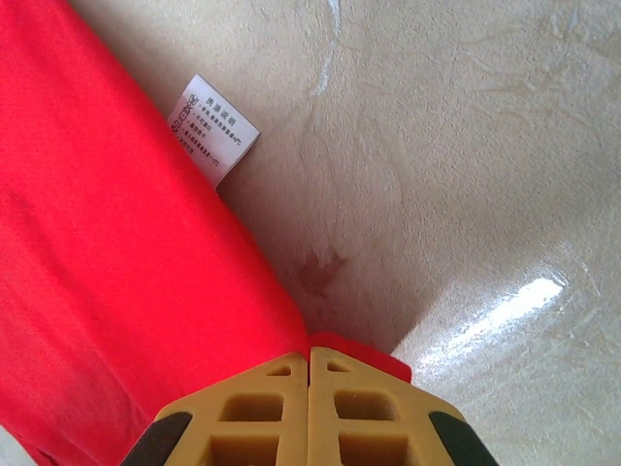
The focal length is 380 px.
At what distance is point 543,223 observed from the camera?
9.4 centimetres

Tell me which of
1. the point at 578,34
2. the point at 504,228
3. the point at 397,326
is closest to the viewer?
the point at 578,34

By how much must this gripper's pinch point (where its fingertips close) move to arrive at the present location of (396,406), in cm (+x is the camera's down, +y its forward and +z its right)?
(-0.3, -2.7, 1.5)

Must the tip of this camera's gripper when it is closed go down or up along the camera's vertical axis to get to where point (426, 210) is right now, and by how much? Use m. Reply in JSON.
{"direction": "up", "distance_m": 0.040}

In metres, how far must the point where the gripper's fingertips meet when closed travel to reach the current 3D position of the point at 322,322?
0.047

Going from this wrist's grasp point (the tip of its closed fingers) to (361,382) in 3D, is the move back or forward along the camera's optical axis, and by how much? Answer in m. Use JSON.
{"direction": "back", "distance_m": 0.019}

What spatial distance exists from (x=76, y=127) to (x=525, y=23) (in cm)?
16.4

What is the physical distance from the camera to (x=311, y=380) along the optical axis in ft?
0.246

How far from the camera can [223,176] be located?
0.138 m

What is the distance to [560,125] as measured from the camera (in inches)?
3.34

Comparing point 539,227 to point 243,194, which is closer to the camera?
point 539,227

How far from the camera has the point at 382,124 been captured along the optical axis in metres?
0.104

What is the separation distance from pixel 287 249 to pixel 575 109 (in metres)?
0.091

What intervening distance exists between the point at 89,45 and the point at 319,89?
3.63 inches

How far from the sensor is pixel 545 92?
84mm

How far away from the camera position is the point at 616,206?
0.280 feet

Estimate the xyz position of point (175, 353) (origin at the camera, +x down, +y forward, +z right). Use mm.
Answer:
(58, 179, -63)

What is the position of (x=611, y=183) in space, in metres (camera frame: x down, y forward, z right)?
(-0.010, 0.084, 0.068)

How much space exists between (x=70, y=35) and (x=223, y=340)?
0.428 ft

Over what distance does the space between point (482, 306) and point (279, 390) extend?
0.221 feet

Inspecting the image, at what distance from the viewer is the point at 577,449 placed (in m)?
0.111

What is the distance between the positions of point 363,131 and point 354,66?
1.7 cm

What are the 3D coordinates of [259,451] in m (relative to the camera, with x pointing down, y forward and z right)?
(0.035, 0.060, -0.008)

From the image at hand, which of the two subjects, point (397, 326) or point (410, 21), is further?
point (397, 326)

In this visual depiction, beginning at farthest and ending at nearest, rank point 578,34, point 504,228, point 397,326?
point 397,326 > point 504,228 > point 578,34

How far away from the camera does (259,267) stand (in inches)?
5.33

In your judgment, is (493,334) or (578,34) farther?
(493,334)
